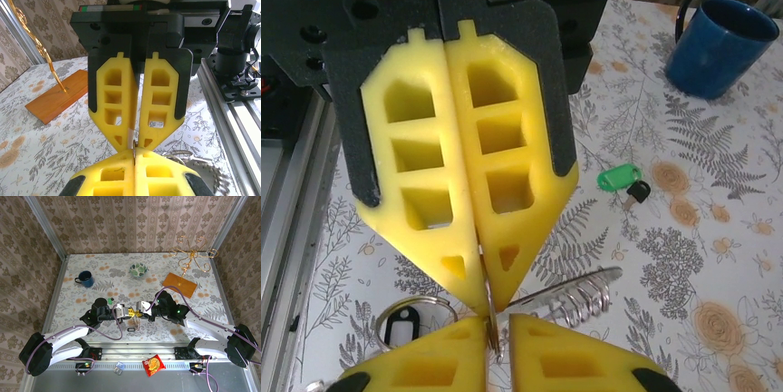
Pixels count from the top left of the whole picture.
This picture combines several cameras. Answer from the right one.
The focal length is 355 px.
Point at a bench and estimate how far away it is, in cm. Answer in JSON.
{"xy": [711, 251], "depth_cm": 31.5}
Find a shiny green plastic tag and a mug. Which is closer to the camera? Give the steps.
Shiny green plastic tag: pixel (618, 177), depth ~ 34.0 cm
Mug: pixel (715, 47), depth ~ 38.5 cm
Comparison: 34.0 < 38.5
Closer: shiny green plastic tag
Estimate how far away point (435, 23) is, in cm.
8.0
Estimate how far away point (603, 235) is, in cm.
30.8
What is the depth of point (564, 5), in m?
0.11
